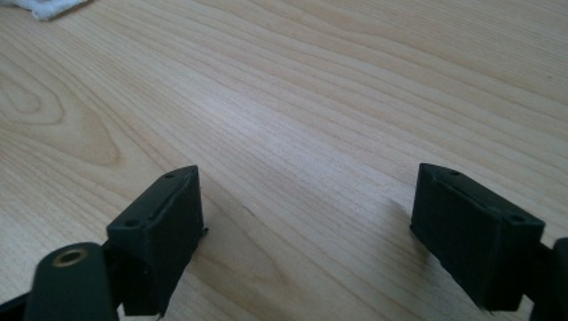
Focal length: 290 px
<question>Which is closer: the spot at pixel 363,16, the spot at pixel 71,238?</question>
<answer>The spot at pixel 71,238.</answer>
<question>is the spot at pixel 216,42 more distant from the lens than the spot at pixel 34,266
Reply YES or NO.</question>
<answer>YES.</answer>
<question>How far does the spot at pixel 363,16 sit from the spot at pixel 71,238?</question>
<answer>About 172 millimeters.</answer>
